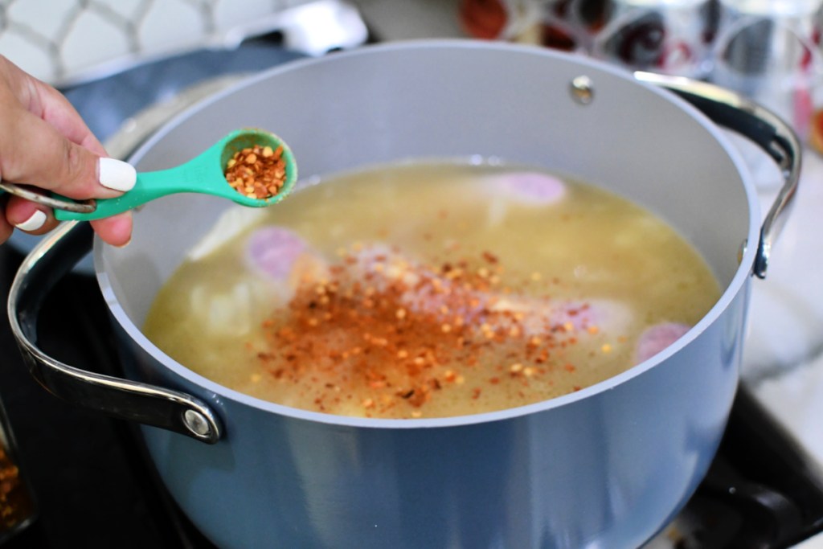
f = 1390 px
Work out which of the pot rim at (469, 419) and the teal measuring spoon at (194, 178) is closer to the camera. Tell me briefly.
The pot rim is in front.

Estimate the actual length of the pot rim at (469, 419). Tell me briefly.
23.7 cm, roughly.

Please report the distance between the lens and the pot's left handle at (80, 379). Tell me briefly.
It's about 50.0 cm away.

